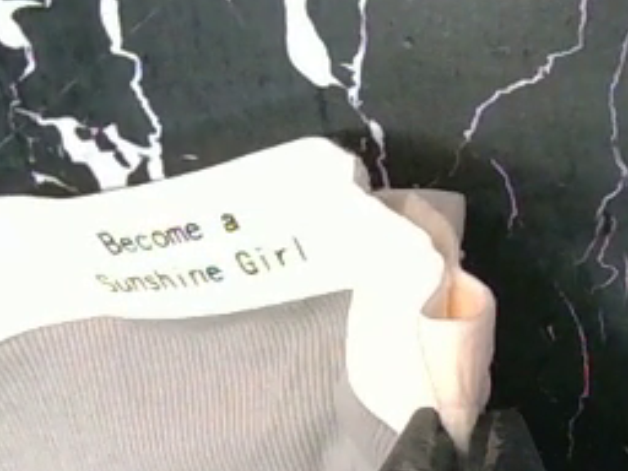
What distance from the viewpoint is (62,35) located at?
25.8 cm

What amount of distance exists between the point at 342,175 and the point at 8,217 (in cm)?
8.9

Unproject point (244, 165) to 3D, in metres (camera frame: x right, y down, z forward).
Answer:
(-0.013, -0.014, 0.230)

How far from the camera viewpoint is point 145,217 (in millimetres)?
245

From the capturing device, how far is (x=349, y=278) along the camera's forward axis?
0.233 m

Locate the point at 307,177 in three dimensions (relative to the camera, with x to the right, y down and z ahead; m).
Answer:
(0.000, -0.012, 0.225)

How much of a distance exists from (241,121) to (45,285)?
61 millimetres

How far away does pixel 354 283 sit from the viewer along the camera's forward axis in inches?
9.20

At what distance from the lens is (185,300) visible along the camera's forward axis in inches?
9.95

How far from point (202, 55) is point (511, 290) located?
87mm

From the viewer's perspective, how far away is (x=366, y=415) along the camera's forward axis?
0.252 m

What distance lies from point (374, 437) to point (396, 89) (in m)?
0.082

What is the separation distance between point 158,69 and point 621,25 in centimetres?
10.4

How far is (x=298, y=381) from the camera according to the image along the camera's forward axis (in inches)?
10.10

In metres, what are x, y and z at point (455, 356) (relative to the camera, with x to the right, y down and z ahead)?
(0.021, 0.018, 0.153)

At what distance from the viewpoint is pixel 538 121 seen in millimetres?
230

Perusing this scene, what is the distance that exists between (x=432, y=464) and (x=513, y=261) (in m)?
0.128

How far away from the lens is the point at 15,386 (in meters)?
0.280
